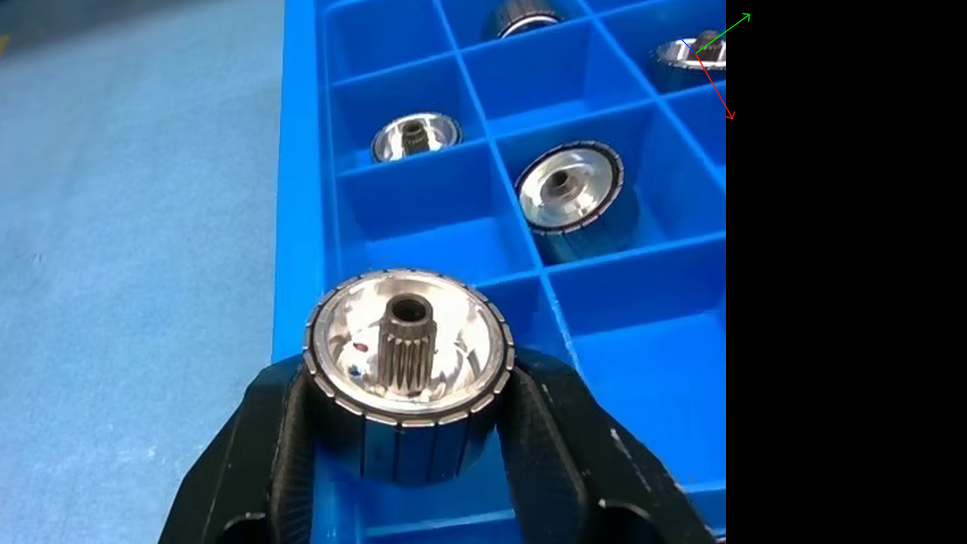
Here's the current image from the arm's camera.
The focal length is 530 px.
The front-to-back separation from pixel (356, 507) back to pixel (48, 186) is 17.6cm.
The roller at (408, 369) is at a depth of 8.8cm.
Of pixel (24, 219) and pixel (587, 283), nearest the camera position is pixel (587, 283).
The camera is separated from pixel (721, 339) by 14.6cm.
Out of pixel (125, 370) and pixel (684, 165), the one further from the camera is pixel (125, 370).
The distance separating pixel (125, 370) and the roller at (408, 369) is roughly 14.1cm.
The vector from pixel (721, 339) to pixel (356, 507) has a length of 11.5cm.
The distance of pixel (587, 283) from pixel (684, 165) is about 4.8cm.
